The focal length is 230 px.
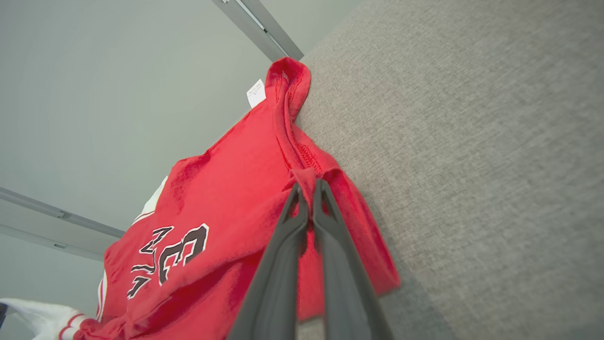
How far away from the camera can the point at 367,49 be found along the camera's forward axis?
0.631ft

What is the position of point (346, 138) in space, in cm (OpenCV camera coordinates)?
(3.0, -2.0, 15.3)

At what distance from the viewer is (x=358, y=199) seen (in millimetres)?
111

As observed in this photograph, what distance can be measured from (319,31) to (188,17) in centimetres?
30.7

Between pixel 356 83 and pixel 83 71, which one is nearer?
pixel 356 83

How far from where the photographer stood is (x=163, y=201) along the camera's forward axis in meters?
0.294

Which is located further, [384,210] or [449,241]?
[384,210]

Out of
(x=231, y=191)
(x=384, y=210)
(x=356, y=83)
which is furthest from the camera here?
(x=231, y=191)

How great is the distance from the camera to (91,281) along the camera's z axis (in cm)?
82.1

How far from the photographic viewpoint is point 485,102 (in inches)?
4.07

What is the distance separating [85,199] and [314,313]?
3.570ft

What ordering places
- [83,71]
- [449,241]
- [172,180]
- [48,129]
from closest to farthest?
[449,241] → [172,180] → [83,71] → [48,129]

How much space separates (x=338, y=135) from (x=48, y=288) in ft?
3.640

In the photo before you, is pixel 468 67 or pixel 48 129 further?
pixel 48 129

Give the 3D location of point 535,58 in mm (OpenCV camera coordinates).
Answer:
(104, -49, 98)

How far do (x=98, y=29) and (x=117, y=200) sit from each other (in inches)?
24.37

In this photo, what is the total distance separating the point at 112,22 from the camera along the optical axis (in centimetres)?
50.3

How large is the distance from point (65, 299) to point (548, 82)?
3.935 feet

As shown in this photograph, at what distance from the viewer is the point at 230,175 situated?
22.7 centimetres

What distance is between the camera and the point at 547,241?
0.071m

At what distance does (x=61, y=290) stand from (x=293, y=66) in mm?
1077

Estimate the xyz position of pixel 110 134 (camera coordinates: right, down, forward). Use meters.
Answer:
(-0.571, -0.102, 0.685)

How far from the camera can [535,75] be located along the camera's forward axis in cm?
9.4
